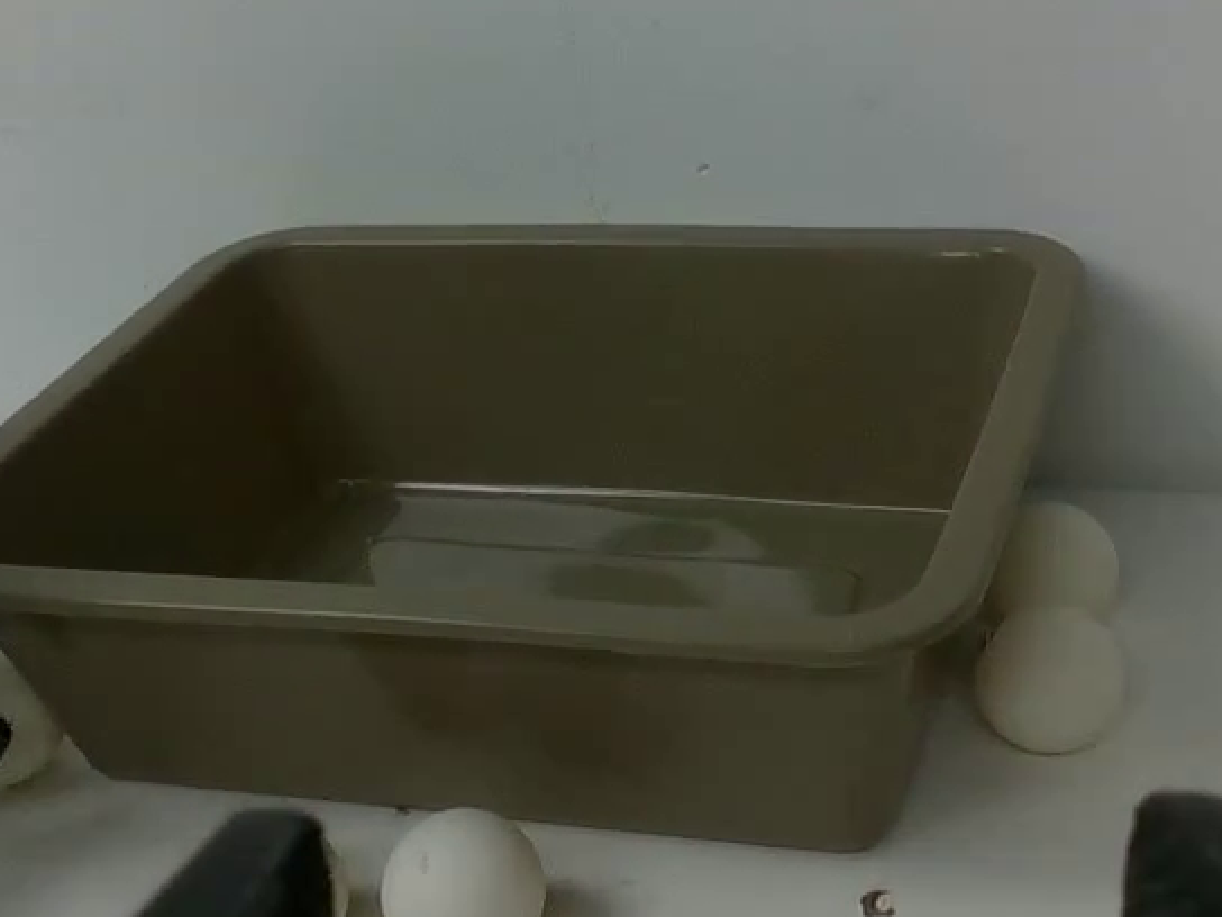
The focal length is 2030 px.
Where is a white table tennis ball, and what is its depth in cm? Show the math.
Location: (466, 891)
Endpoints: (380, 893), (544, 893)
Apparent span = 544 − 380 = 164 px
Real span ≈ 4.1 cm
Depth = focal length × real span / apparent span = 2030 × 4.1 / 164 = 50.8 cm
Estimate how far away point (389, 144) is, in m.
0.704
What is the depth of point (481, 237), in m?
0.680
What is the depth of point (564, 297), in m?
0.677
